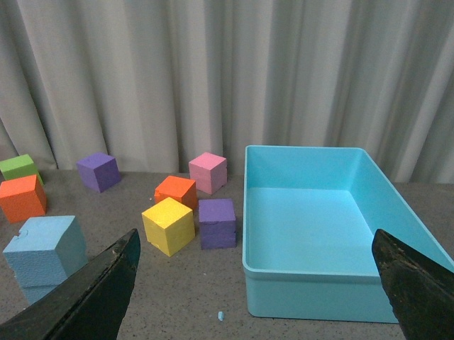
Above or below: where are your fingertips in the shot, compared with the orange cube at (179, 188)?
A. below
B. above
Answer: A
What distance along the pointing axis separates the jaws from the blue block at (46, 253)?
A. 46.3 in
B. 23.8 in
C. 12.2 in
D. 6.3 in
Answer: D
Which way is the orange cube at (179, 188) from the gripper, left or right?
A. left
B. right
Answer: A
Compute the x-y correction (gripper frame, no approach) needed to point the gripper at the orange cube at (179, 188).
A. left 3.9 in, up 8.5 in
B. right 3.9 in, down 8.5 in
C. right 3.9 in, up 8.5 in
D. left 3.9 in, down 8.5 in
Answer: D
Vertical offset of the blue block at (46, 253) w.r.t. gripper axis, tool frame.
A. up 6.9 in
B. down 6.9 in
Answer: B
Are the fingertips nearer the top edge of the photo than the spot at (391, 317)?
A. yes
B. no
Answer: A
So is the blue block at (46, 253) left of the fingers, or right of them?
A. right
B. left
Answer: B
